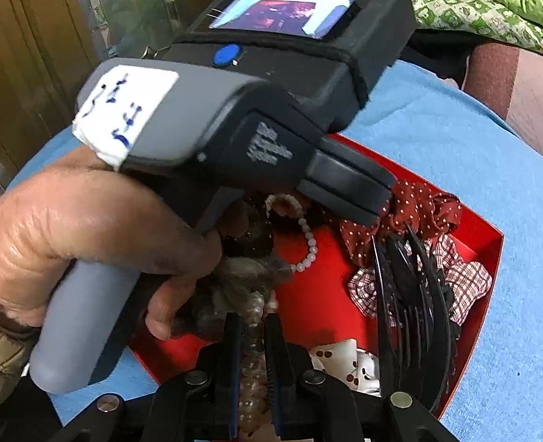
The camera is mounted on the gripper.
viewer distance to the checked scrunchie (millimetres) ... 143
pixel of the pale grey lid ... Not in this picture.
